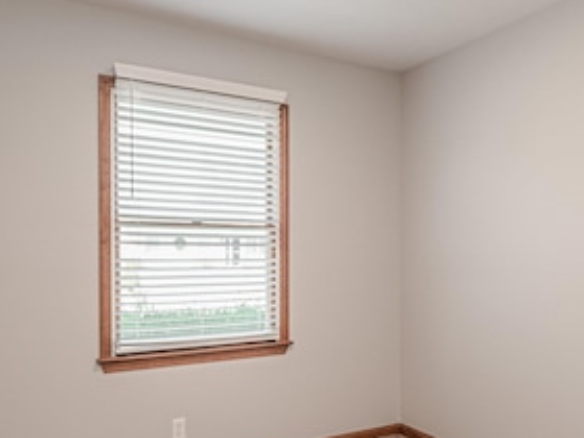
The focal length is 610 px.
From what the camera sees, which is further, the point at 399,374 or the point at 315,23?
the point at 399,374

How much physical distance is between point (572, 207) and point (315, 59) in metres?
1.94

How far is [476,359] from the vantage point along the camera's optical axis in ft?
11.8

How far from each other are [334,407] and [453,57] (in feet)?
7.98

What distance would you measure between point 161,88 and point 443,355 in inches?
93.9

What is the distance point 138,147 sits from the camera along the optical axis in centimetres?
352

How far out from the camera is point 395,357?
429 centimetres

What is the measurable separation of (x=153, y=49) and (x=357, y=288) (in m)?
1.96

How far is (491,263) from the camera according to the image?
11.5 feet

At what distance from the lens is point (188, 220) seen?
3.63 metres

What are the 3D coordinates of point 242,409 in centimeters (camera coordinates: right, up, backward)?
(-28, -117, -371)

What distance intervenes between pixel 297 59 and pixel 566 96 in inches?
67.6

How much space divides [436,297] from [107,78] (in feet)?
7.80

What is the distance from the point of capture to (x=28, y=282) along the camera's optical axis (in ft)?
10.6

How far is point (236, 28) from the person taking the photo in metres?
3.66

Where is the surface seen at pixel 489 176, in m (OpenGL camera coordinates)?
(1.19, 0.25, -3.56)

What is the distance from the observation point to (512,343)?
3348 millimetres

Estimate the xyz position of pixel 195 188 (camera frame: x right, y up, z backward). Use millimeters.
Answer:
(-545, 168, -3658)

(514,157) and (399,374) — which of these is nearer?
(514,157)

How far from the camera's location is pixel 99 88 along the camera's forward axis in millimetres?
3433
